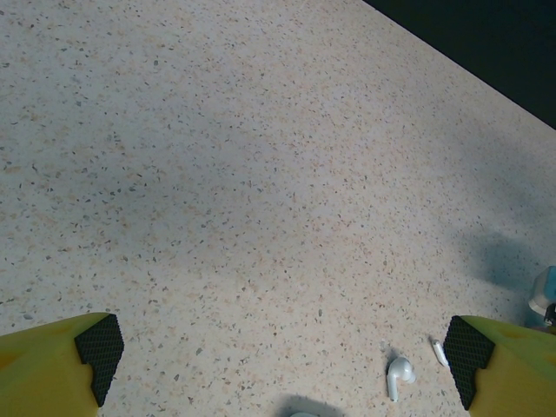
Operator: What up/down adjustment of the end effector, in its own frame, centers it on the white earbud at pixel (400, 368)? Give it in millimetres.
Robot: down 160
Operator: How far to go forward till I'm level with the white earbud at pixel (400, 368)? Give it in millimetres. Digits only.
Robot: 112
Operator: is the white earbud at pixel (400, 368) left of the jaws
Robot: No.
